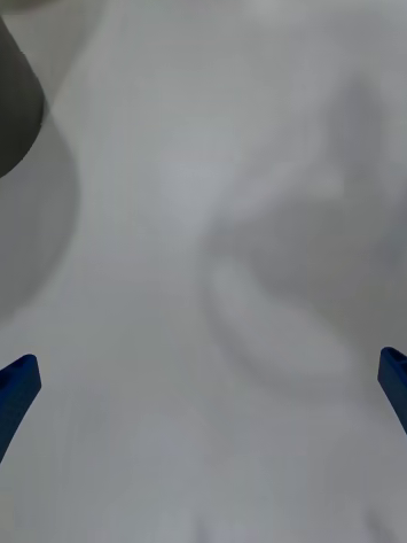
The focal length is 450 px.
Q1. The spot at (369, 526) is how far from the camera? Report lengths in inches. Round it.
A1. The distance from the camera to the spot at (369, 526) is 13 inches.

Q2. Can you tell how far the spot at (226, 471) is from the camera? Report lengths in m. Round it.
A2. The camera is separated from the spot at (226, 471) by 0.34 meters.

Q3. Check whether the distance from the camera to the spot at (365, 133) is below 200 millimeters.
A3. no

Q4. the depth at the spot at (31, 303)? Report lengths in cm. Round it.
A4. Along the camera's viewing axis, the spot at (31, 303) is 38 centimeters out.

